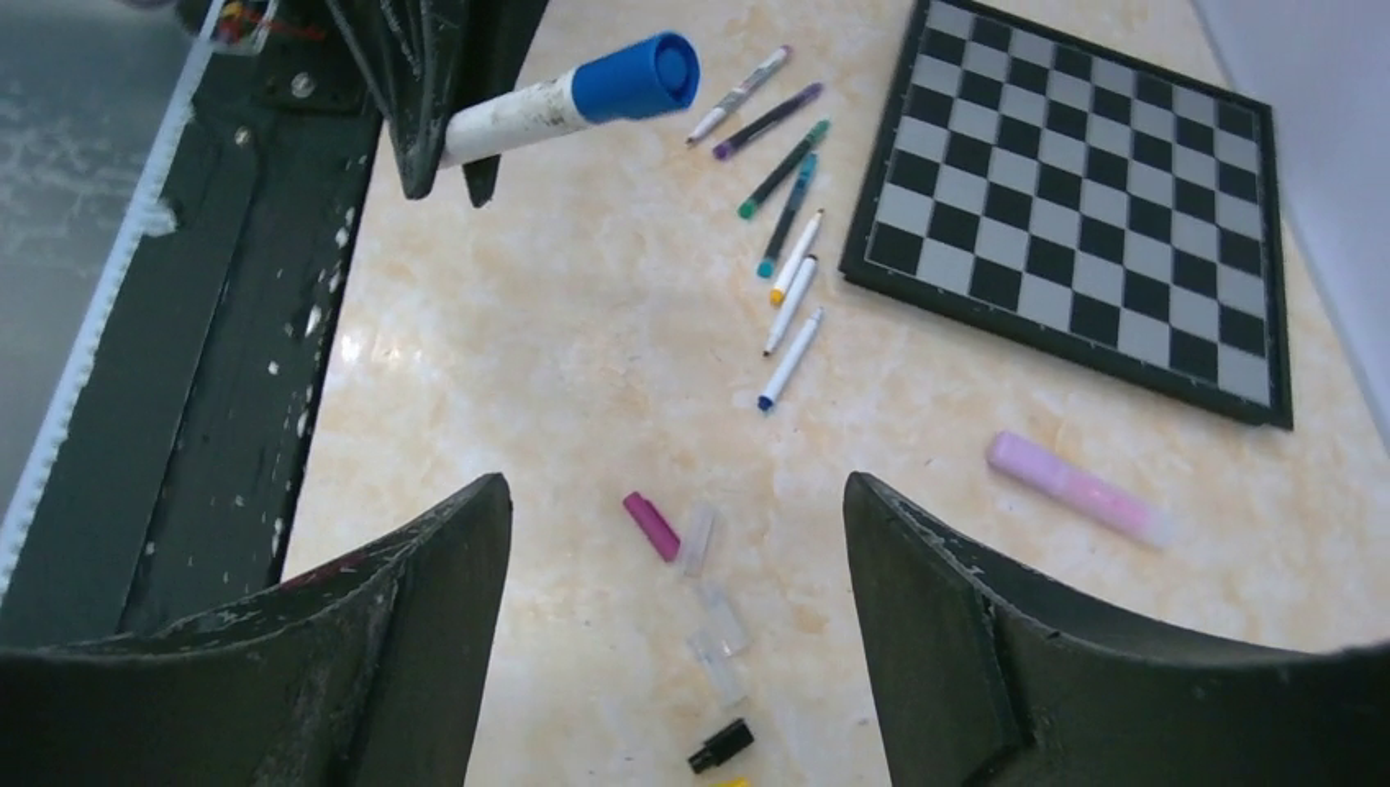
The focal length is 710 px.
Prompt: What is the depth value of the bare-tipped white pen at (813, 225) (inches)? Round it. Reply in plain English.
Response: Maybe 19 inches.

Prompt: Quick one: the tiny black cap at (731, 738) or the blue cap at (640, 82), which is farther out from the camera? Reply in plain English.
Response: I'd go with the tiny black cap.

